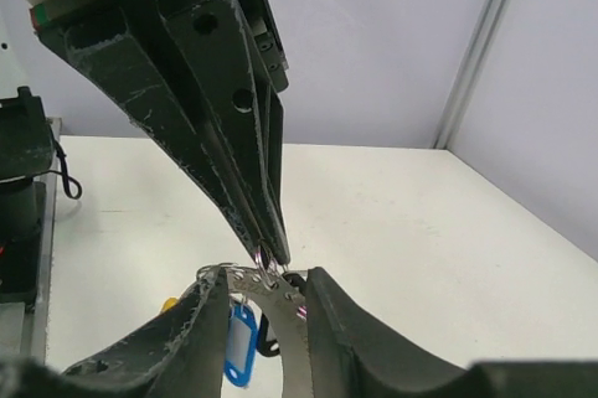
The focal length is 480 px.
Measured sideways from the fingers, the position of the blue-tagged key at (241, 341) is 1 cm left.
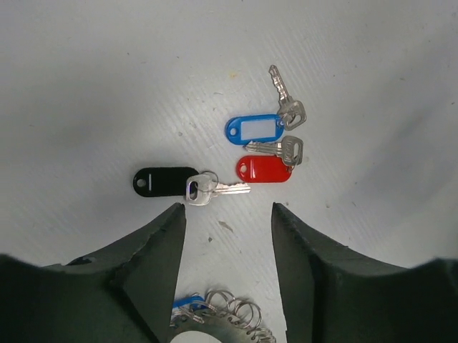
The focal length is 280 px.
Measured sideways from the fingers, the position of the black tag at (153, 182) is 6 cm left.
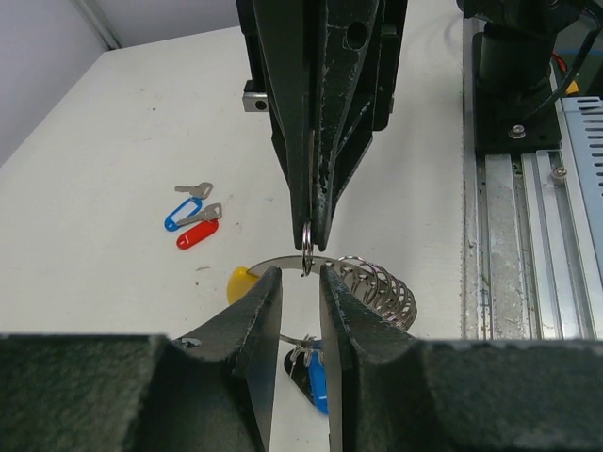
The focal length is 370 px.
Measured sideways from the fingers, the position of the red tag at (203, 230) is 10 cm left.
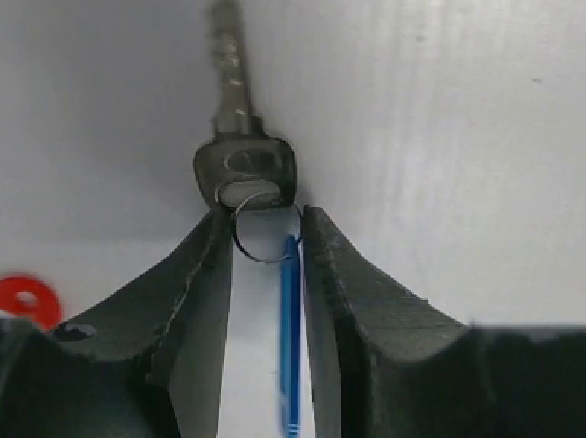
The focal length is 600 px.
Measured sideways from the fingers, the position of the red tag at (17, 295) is 7 cm left.
